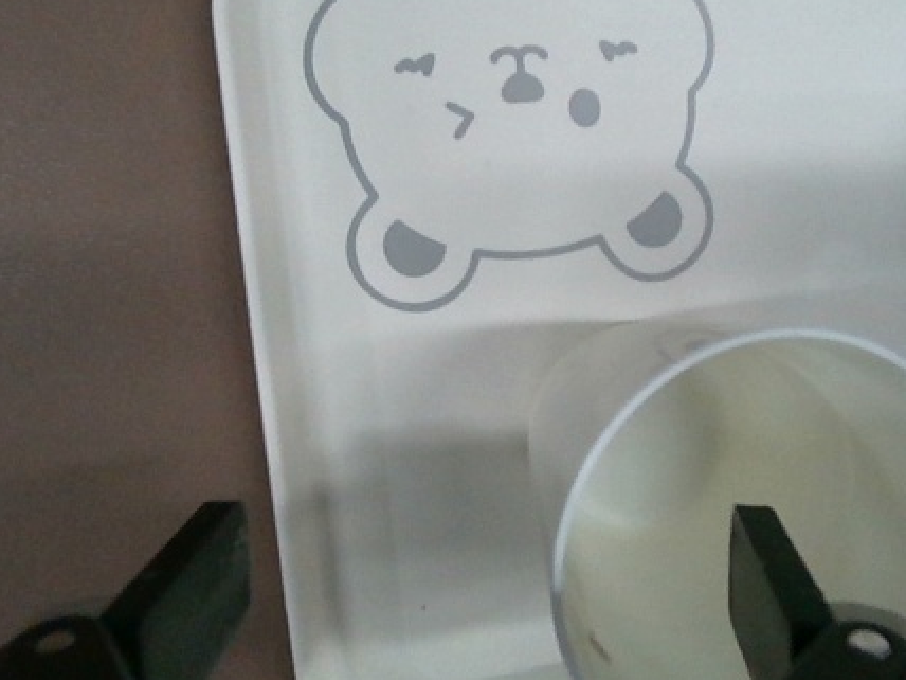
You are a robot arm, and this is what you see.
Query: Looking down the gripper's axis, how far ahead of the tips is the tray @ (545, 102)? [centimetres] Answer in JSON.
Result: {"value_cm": 5}
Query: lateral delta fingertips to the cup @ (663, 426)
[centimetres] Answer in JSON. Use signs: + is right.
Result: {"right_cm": 4}
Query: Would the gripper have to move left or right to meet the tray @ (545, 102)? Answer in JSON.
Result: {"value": "right"}
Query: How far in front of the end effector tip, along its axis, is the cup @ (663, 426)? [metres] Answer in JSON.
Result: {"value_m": 0.05}
